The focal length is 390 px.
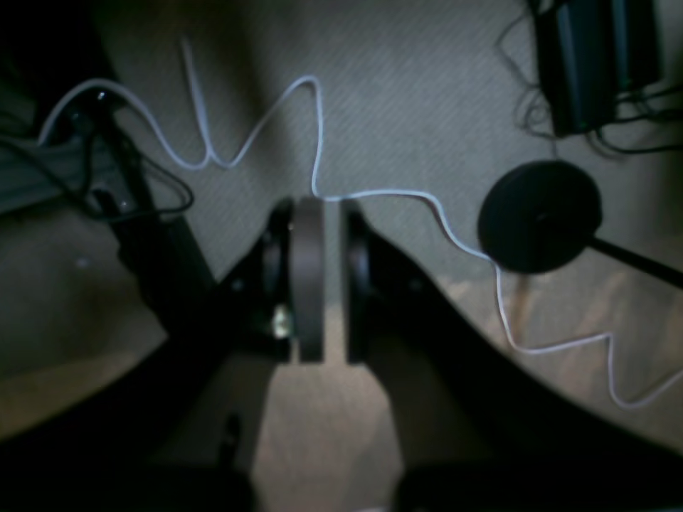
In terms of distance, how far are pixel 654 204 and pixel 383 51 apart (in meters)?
0.568

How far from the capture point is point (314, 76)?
605mm

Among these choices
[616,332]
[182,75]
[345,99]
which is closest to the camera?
[182,75]

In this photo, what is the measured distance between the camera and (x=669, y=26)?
586mm

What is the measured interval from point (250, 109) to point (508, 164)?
45.0 cm

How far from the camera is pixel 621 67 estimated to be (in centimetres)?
58.7

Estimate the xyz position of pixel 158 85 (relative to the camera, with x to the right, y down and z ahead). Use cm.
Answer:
(-25.4, -23.6, 53.0)

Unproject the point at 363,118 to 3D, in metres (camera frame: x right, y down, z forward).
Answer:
(0.037, -0.229, 0.651)

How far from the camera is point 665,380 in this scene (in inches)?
34.13

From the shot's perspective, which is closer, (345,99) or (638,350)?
(345,99)

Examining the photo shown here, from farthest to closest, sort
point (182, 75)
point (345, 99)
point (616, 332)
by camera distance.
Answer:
point (616, 332) > point (345, 99) > point (182, 75)

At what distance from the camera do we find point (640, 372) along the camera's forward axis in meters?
0.857

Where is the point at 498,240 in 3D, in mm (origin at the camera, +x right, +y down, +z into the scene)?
(295, -30, 742)

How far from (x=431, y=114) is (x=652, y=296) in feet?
1.948

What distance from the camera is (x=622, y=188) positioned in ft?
2.344

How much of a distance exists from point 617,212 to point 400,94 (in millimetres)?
460

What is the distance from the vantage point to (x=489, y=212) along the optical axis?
2.387 feet

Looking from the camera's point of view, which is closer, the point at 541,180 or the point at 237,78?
the point at 237,78

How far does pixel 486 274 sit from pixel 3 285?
0.835 m

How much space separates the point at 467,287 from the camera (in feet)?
2.523

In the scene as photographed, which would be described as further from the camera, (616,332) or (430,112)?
(616,332)

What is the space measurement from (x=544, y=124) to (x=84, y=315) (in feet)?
2.738

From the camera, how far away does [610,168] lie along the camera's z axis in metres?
0.702
